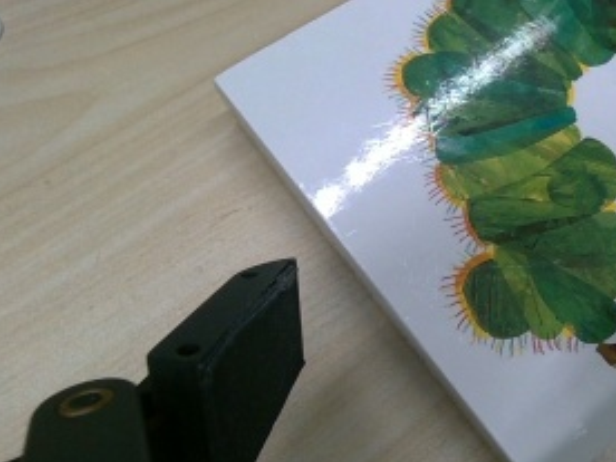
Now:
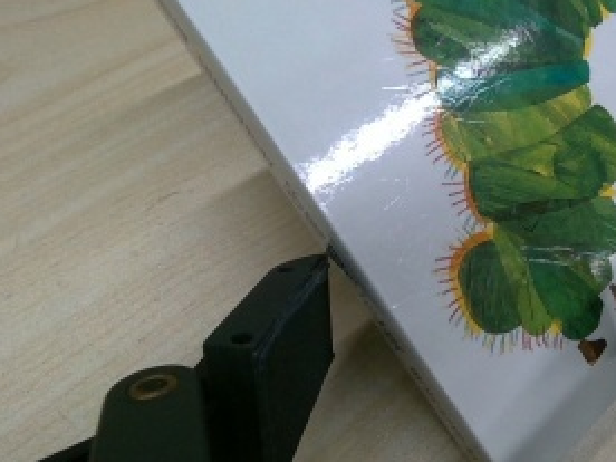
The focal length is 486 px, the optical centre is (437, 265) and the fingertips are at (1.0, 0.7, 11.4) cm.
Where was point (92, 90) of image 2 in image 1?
[163, 114]
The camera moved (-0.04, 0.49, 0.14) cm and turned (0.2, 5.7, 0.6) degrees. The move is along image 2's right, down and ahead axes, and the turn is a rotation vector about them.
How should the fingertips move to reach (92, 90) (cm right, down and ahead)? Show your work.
Match in image 1: (163, 114)
Lens distortion: small, but the point shifts too little to triangulate reliably
Depth ≈ 13.2 cm
Right of the camera = (x − centre x) × depth / focal length = (92 − 437) × 13.2 / 486 = -9.4 cm
Down from the camera = (y − centre y) × depth / focal length = (90 − 265) × 13.2 / 486 = -4.8 cm
Offset = (right, down, depth) − fingertips = (-9.4, -4.8, 13.2) − (1.0, 0.7, 11.4) = (-10.4, -5.5, 1.8) cm
Is that point where the fingertips would close? no
